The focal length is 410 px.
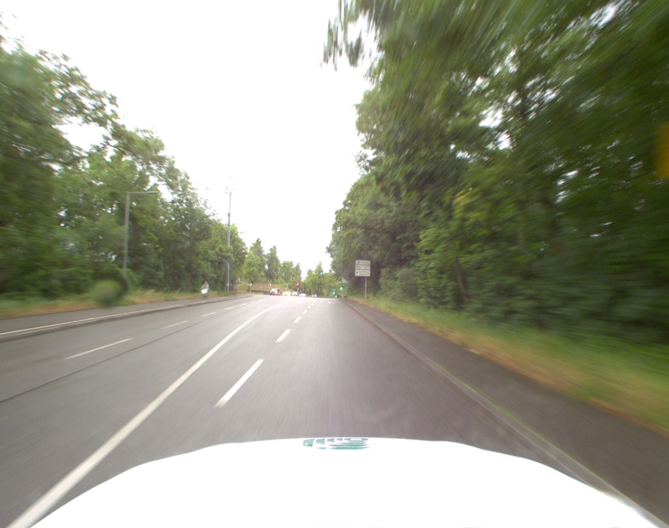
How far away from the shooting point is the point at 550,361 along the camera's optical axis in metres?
6.07

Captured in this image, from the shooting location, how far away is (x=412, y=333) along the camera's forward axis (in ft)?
38.5

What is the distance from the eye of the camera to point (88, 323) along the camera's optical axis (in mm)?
15808

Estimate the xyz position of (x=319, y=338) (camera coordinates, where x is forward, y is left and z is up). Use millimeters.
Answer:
(11589, 458, -2132)

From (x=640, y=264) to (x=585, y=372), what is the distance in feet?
9.34

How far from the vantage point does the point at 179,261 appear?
131 feet

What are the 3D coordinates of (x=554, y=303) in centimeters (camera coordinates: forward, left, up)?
(940, -506, -91)

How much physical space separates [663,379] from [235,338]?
31.2 feet

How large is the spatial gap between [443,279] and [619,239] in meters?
10.1

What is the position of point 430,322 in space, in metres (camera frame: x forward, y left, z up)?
(13.10, -3.10, -1.89)

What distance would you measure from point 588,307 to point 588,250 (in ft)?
3.57

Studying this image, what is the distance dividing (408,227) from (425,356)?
23.8m

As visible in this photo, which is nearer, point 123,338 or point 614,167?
point 614,167

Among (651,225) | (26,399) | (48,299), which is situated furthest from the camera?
(48,299)

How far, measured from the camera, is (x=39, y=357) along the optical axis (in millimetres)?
8539

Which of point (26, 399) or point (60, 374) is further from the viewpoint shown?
point (60, 374)

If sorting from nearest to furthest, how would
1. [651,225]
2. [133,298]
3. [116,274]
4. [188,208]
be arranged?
[651,225], [133,298], [116,274], [188,208]

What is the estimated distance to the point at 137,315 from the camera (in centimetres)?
1947

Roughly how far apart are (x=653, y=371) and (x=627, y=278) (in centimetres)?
198

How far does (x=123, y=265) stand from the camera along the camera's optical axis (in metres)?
32.8

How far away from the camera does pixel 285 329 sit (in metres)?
13.8

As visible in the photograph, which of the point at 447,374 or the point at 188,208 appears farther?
the point at 188,208

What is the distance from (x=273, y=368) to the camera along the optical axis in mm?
7295
